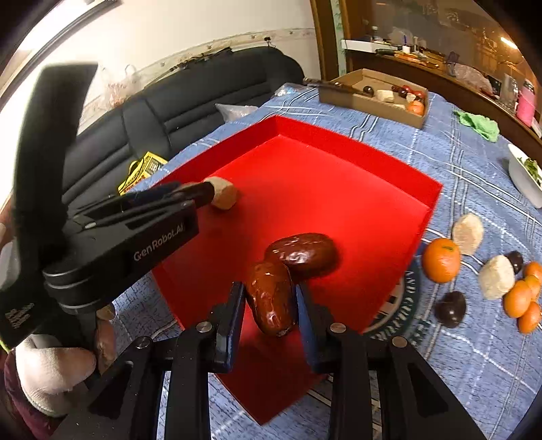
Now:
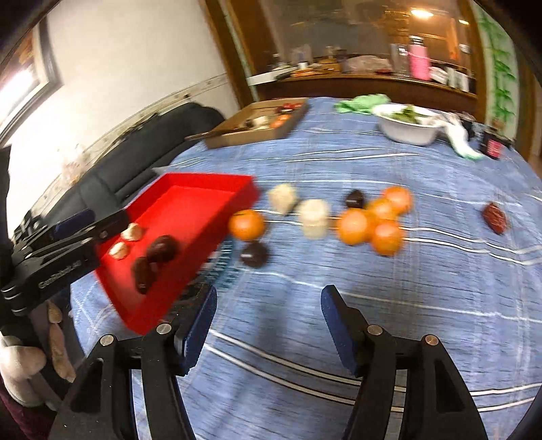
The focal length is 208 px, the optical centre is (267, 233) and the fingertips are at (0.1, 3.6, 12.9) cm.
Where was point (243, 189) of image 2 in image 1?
[436, 199]
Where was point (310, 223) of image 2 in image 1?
[502, 288]
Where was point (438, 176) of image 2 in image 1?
out of view
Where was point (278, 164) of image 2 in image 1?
[441, 171]
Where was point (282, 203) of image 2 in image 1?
[474, 243]
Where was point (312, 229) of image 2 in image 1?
[497, 292]
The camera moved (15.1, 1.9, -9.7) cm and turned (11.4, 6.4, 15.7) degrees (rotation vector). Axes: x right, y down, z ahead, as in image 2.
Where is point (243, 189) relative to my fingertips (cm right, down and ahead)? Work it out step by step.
Same point in image 1: (436, 199)
Lens distortion: too large to triangulate
Depth by eye ≈ 25.5 cm
Right of the camera ≈ -3.0 cm
Down from the camera ≈ -5.6 cm
From the fingertips = (right, down, depth) - fingertips = (-3.0, -5.6, 25.5) - (0.1, 3.6, 12.9) = (-3.1, -9.2, 12.6) cm
Would the fingertips close on that exact spot? no
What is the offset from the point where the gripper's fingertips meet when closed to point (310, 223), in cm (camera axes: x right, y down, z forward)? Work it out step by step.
Same point in image 1: (502, 288)
Lens distortion: too large to triangulate
Depth by eye ≈ 19.3 cm
Right of the camera = (x - centre x) * depth / focal length = (310 - 267) * 19.3 / 208 = 4.0 cm
Down from the camera = (y - centre y) * depth / focal length = (223 - 233) * 19.3 / 208 = -0.9 cm
From the fingertips = (right, down, depth) - fingertips = (4.0, -0.9, 19.3) - (0.1, 3.6, 12.9) = (3.9, -4.5, 6.4) cm
Would the fingertips close on that exact spot? no
